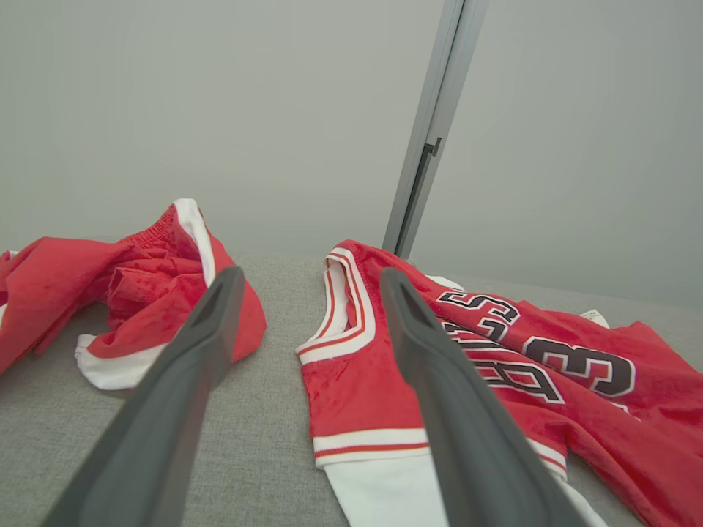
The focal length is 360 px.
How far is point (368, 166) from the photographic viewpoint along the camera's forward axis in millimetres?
701

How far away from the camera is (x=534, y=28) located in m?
0.609

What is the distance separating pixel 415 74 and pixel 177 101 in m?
0.430

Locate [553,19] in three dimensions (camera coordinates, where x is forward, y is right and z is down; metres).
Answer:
(0.605, 0.342, -0.414)

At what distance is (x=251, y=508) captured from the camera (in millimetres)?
192

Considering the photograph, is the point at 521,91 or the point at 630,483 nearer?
the point at 630,483

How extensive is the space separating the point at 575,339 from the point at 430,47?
1.720 feet

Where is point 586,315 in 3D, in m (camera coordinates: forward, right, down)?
(0.443, 0.279, 0.061)

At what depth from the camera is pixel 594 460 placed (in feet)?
0.798

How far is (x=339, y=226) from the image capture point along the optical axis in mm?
754

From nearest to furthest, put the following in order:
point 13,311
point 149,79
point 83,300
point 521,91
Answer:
point 13,311 < point 83,300 < point 149,79 < point 521,91

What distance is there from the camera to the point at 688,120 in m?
0.698

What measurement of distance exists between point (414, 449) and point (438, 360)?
18.7 cm

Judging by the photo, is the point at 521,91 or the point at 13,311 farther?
the point at 521,91

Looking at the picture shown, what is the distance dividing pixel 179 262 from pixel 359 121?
0.493 metres

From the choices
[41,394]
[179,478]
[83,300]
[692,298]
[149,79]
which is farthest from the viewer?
[692,298]

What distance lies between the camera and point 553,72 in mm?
645

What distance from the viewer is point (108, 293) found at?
244 millimetres

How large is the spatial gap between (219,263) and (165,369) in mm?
209

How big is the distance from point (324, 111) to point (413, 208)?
26.7 centimetres

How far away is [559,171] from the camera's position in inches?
28.81

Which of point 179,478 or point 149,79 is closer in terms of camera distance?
point 179,478

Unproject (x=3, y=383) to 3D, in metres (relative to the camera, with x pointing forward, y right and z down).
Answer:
(0.221, -0.238, 0.083)
